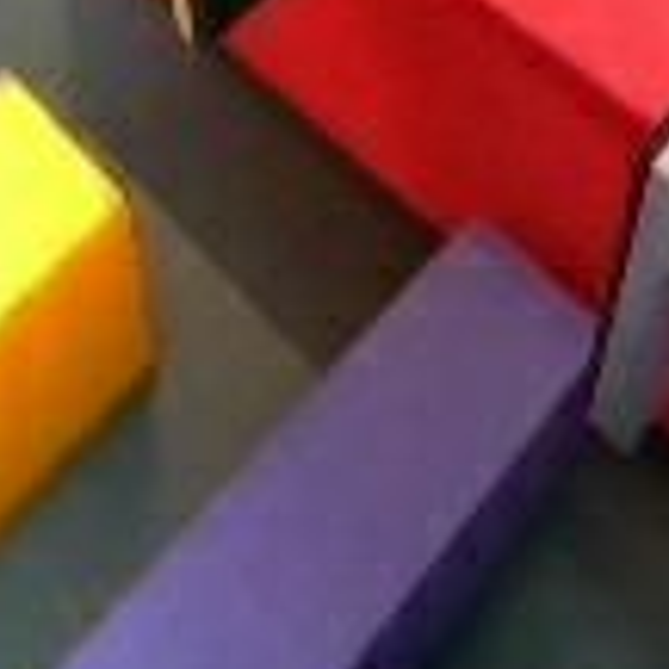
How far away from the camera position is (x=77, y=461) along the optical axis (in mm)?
191

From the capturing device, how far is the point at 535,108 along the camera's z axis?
0.563 ft

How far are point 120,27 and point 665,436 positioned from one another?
0.504 feet

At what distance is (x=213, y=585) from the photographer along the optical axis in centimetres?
14.6

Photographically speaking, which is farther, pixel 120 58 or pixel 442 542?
pixel 120 58

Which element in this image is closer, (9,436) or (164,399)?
(9,436)

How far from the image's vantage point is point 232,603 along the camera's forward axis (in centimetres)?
14.5

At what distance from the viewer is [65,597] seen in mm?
178

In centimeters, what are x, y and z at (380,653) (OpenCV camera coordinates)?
(0.7, 3.7, 14.8)

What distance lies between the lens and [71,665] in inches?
5.55

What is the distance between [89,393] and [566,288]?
3.70 inches

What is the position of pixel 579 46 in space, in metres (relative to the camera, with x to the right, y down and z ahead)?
(0.041, -0.036, 0.162)

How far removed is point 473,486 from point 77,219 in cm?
7.7

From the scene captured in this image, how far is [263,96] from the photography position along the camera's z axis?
0.779ft

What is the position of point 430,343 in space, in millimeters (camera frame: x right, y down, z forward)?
(17, 1, 165)

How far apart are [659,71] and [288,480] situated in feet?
0.259

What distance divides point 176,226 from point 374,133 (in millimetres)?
47

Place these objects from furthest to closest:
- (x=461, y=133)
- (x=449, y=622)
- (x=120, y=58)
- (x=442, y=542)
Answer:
(x=120, y=58)
(x=461, y=133)
(x=449, y=622)
(x=442, y=542)

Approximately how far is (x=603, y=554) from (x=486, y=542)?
0.092 feet

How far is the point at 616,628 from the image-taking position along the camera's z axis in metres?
0.172

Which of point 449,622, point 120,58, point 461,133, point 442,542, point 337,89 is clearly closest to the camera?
point 442,542

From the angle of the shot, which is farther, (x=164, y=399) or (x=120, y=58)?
(x=120, y=58)

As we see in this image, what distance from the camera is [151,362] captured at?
19.9cm
